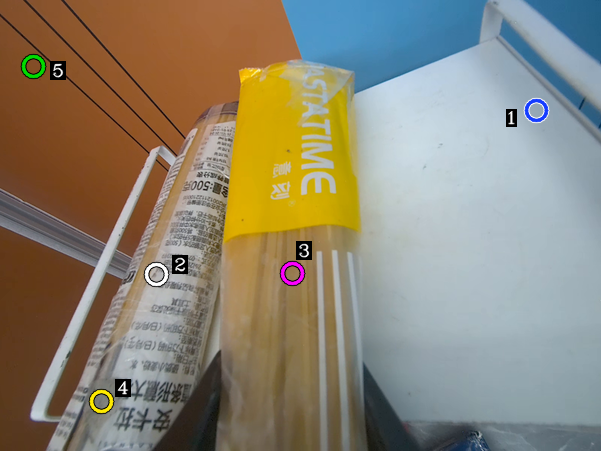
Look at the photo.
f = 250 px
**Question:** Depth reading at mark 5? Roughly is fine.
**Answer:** Roughly 29 centimeters.

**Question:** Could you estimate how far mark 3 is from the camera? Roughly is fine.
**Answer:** Roughly 8 centimeters.

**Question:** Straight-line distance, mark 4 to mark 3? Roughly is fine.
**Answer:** Roughly 10 centimeters.

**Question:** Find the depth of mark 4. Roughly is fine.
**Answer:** Roughly 11 centimeters.

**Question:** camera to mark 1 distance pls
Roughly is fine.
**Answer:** Roughly 13 centimeters.

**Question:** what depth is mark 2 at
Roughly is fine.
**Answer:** Roughly 13 centimeters.

